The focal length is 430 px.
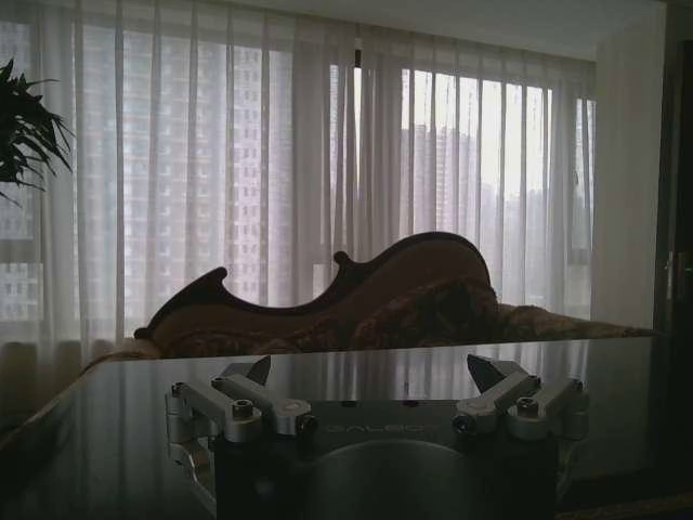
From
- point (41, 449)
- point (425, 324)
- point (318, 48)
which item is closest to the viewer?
point (41, 449)

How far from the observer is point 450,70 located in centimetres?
281.9

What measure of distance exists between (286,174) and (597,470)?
2343 millimetres

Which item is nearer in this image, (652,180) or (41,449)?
(41,449)

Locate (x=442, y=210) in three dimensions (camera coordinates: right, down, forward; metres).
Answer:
(0.628, -0.353, 2.824)

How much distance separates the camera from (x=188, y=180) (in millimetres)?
2378

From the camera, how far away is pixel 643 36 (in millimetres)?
2219

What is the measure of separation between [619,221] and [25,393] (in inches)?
131.73

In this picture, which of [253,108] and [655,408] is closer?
[655,408]

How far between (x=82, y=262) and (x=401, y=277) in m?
1.675

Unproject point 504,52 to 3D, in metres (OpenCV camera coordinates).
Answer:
(1.078, -1.454, 2.915)

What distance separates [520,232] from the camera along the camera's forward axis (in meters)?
2.977

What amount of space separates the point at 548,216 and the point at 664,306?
44.07 inches

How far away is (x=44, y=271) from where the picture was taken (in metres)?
2.233

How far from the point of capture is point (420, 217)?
2.782 meters

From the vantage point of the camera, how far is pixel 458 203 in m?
2.856

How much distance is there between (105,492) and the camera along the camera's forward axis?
0.315 m

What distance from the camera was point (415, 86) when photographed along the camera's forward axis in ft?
9.033

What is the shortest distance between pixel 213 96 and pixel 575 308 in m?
2.855

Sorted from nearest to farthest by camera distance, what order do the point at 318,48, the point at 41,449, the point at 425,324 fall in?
1. the point at 41,449
2. the point at 425,324
3. the point at 318,48

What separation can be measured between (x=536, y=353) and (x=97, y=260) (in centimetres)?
225.9

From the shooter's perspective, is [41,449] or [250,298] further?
[250,298]

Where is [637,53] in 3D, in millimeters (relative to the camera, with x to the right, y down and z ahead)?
(1545, -1120, 2253)
